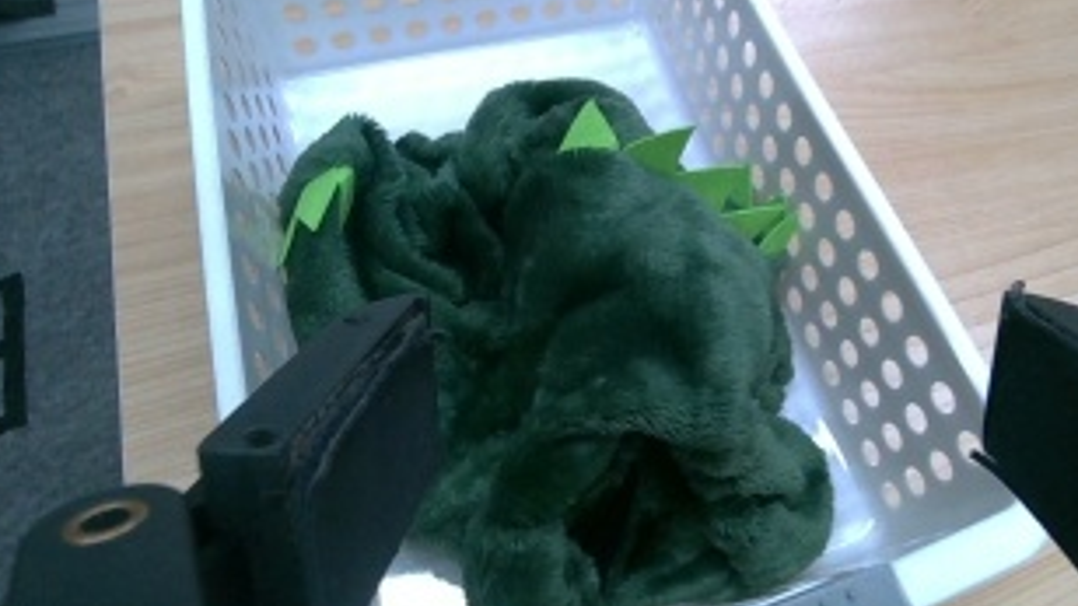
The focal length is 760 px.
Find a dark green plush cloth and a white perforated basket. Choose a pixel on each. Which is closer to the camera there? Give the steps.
Dark green plush cloth: at (631, 495), depth ≈ 20.5 cm
White perforated basket: at (635, 12), depth ≈ 32.1 cm
Compare the depths: 20.5 < 32.1
Closer: dark green plush cloth
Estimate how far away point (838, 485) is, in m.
0.240
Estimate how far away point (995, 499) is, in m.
0.183
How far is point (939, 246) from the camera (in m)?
0.295
